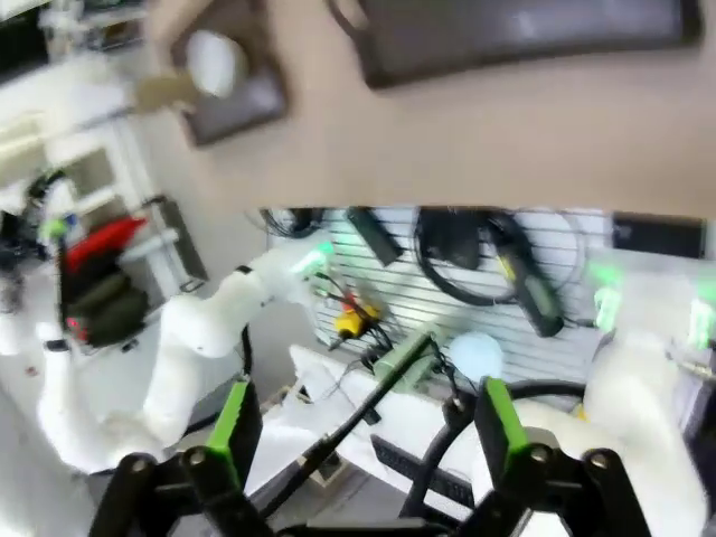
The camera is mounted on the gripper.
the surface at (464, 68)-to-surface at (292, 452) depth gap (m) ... 0.571
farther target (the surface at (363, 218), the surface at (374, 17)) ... surface at (363, 218)
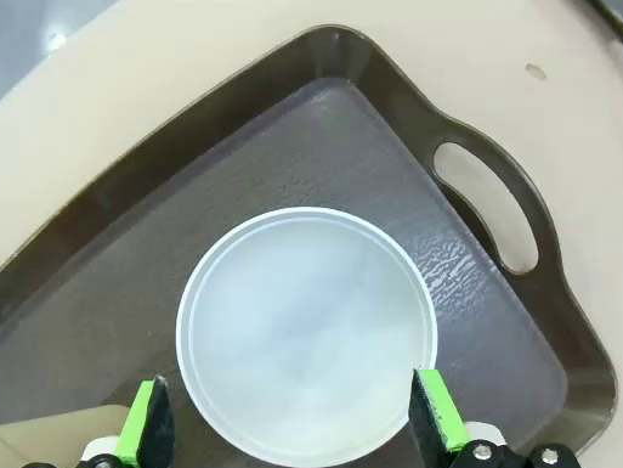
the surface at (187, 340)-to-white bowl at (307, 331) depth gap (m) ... 0.032
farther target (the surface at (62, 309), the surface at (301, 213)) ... surface at (62, 309)
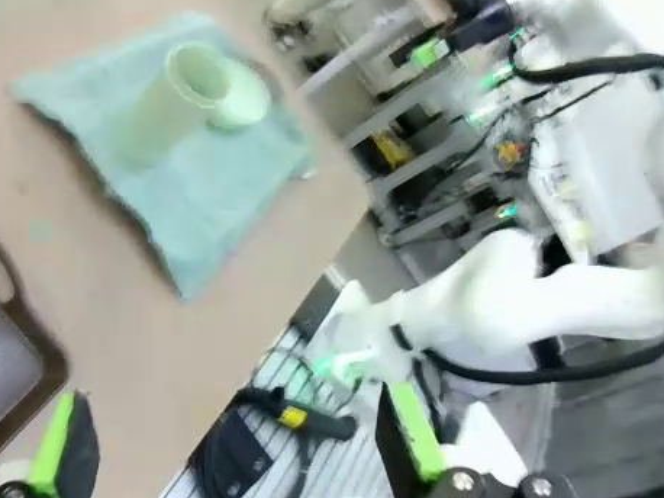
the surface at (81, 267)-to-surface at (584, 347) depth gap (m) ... 3.087
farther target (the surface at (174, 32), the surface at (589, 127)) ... surface at (589, 127)
